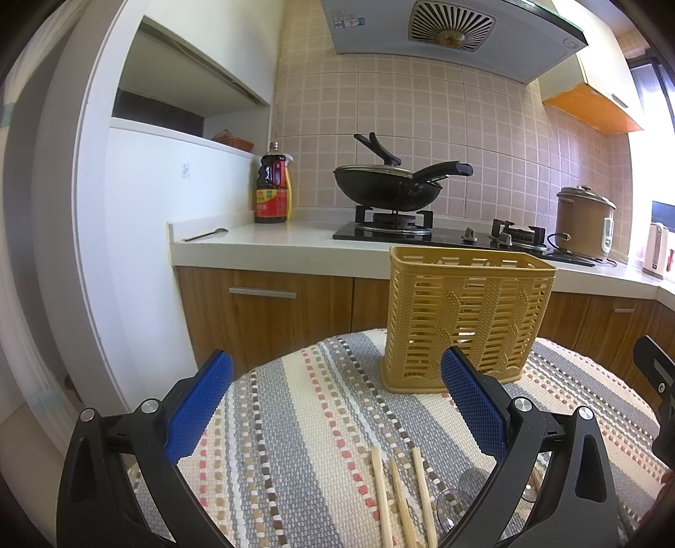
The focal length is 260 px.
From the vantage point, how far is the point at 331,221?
95.7cm

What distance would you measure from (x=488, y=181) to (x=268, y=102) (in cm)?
96.5

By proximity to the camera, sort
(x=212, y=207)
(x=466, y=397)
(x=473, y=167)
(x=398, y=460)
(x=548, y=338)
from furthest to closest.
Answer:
(x=473, y=167), (x=212, y=207), (x=548, y=338), (x=398, y=460), (x=466, y=397)

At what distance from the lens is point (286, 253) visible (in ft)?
1.495

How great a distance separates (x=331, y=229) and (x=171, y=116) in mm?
818

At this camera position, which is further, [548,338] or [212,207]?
[212,207]

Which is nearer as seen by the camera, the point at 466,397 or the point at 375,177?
the point at 466,397

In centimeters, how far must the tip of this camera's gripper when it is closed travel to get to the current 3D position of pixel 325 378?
17.5

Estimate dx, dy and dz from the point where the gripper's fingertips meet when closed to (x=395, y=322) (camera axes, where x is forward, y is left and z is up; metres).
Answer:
(0.111, -0.057, -0.006)

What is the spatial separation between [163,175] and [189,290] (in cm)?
26.5

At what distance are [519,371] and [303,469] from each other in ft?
0.889

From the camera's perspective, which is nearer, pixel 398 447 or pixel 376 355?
pixel 398 447

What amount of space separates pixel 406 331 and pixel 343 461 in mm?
132

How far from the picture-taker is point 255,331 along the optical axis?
533mm

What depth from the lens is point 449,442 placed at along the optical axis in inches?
7.37

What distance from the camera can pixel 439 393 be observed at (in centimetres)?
25.1

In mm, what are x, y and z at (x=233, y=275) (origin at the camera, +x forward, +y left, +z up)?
(494, 209, 8)

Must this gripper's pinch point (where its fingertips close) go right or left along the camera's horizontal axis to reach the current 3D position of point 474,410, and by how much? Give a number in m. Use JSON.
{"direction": "right", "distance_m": 0.049}

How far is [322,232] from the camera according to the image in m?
0.641

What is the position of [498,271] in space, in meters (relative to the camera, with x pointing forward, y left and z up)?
(0.204, -0.148, 0.008)

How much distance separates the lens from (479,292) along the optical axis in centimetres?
21.3

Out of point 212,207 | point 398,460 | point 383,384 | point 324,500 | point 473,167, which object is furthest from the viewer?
point 473,167

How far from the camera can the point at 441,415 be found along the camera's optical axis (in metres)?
0.221

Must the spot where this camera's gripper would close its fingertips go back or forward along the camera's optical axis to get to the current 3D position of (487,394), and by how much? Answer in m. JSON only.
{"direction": "back", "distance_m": 0.060}

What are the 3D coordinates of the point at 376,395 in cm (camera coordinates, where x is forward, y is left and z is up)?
(25.7, -4.3, -12.5)

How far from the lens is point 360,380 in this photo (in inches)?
11.12

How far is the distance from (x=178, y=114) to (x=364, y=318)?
3.474ft
